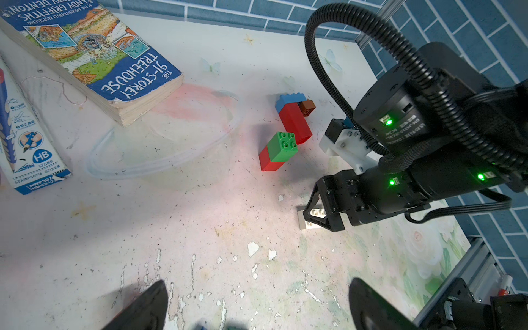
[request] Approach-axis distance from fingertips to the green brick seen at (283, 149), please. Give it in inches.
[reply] Around 8.3 inches to go.
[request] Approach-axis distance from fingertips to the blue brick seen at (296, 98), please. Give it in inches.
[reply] Around 14.4 inches to go.
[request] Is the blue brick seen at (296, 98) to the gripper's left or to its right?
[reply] Right, judging by the image.
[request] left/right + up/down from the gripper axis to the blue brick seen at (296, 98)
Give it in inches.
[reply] It's 3.2 inches right and 1.9 inches up.
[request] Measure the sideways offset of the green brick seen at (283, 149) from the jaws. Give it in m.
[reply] 0.039 metres right, approximately.
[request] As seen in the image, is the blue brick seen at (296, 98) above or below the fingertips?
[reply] In the image, the blue brick seen at (296, 98) is above the fingertips.
